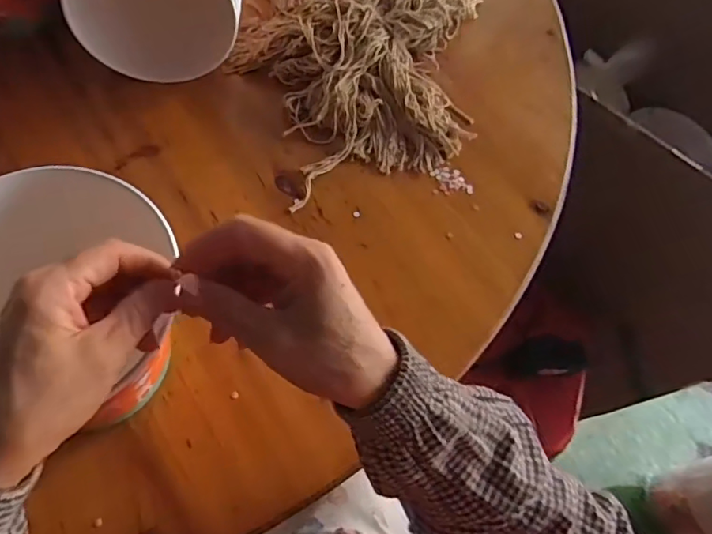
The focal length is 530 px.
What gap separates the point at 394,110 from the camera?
0.554 metres

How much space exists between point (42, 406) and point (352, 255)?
1.048 ft

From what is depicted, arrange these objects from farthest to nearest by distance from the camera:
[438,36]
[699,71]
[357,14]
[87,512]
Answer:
[699,71] > [438,36] > [357,14] > [87,512]

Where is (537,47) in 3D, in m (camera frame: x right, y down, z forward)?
(0.209, -0.264, 0.665)

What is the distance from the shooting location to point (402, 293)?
0.490 metres

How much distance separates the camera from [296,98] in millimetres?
536

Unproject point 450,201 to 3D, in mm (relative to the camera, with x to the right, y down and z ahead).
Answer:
(86, -65, 535)

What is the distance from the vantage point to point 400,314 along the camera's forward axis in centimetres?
48.1

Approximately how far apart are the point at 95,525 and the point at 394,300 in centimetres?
29.0

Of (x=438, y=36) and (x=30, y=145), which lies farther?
(x=438, y=36)

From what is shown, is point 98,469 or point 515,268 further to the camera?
point 515,268

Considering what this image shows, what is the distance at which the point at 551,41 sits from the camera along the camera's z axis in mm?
672

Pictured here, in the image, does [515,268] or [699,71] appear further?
[699,71]

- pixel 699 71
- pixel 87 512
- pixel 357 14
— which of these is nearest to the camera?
pixel 87 512

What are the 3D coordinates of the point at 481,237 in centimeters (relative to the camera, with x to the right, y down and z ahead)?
(11.2, -3.0, 52.8)

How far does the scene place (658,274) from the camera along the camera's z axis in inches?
32.58

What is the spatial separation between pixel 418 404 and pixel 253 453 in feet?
0.582

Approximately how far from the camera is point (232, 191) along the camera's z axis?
0.492 metres

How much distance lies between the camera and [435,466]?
30.1 cm

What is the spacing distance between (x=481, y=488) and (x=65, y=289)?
239mm

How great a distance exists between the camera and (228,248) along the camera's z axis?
0.258 metres

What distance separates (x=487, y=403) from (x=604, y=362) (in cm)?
66.3

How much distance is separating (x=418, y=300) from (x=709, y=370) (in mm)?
568
